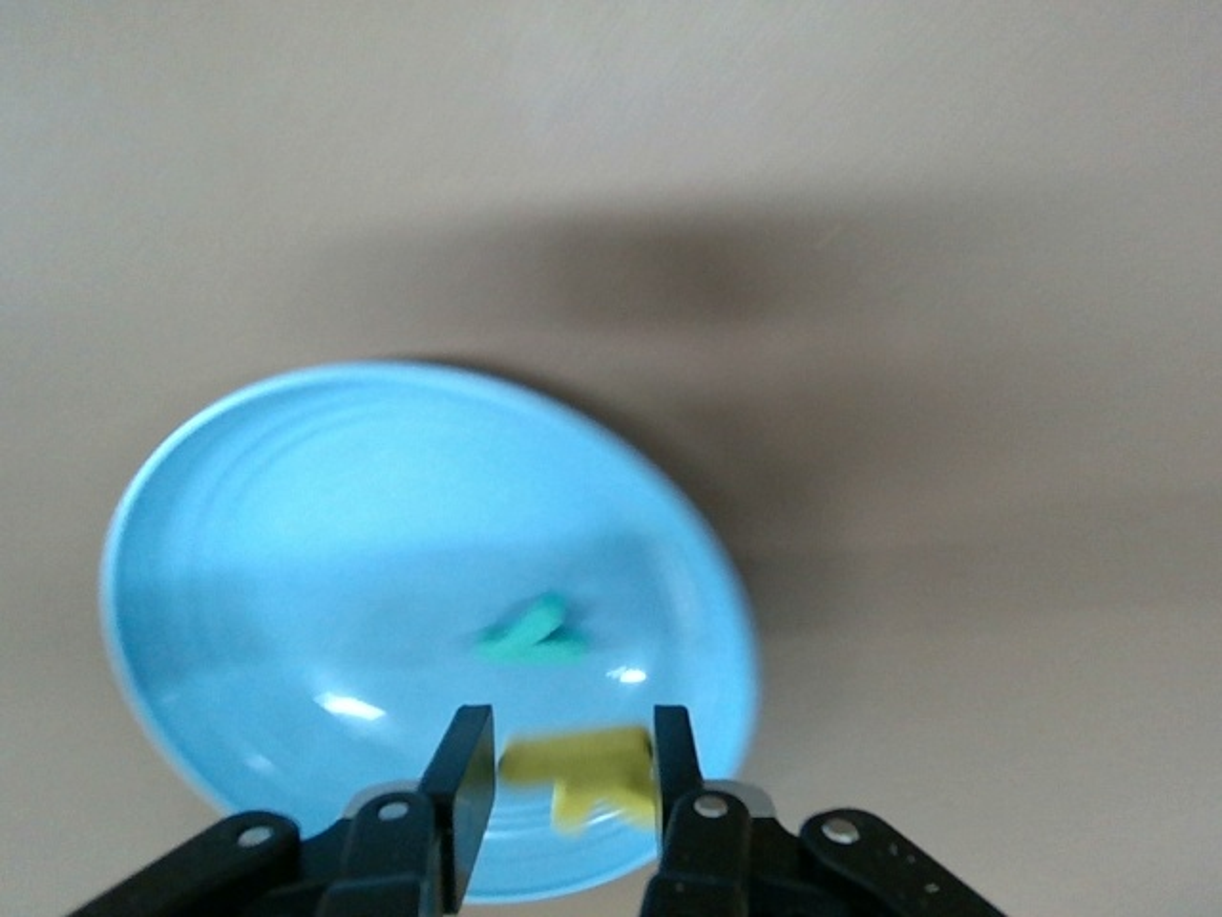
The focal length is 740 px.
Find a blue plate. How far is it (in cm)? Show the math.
Location: (319, 545)
Endpoints: (106, 627), (717, 545)
Span in the image = √((717 - 106)² + (627 - 545)²) = 616 px
Actual span ≈ 18.2 cm
Depth = focal length × actual span / span in the image = 740 × 18.2 / 616 = 21.9 cm
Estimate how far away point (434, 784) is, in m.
0.127
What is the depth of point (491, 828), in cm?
25.8
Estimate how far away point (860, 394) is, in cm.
20.0
